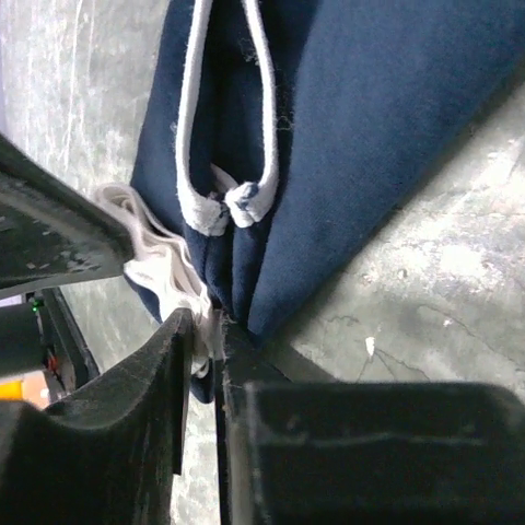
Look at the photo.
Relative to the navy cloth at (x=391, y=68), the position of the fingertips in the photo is lower.
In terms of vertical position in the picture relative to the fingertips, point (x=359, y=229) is further up.
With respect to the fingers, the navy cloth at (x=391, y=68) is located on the right.
